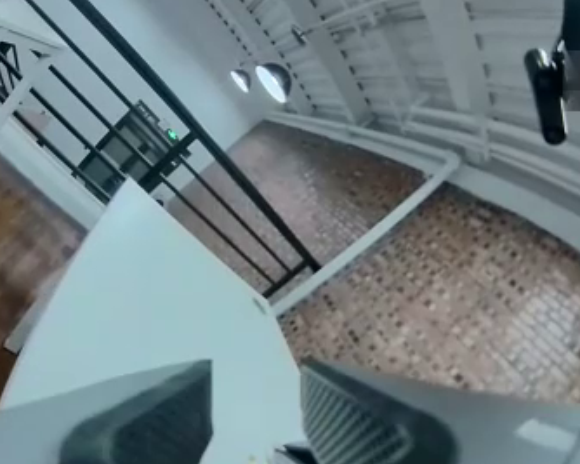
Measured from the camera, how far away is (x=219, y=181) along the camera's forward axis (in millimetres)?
4476

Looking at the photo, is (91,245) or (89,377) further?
(91,245)

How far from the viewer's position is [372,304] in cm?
173.9

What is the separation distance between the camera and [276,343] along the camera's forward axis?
0.613 m

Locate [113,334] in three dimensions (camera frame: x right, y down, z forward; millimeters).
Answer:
(-165, 101, 205)

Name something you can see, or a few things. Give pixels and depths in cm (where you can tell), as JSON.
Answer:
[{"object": "dark railing", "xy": [115, 139]}, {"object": "brick-patterned floor", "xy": [462, 280], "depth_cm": 151.9}]

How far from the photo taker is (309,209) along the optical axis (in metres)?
2.755

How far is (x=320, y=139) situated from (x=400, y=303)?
2632 mm

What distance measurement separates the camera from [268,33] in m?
3.540

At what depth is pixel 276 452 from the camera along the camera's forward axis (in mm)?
283

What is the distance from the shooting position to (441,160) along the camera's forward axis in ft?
6.888

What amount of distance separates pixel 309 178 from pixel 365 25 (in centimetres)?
172.0

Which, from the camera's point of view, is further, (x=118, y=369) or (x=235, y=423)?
(x=235, y=423)

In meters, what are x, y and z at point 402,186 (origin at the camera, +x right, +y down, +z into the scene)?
(1.001, -0.396, 2.295)

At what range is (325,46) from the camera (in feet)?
8.510

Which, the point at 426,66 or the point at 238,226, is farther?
the point at 238,226

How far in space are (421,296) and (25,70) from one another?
581.8 centimetres

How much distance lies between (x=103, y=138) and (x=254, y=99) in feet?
10.216
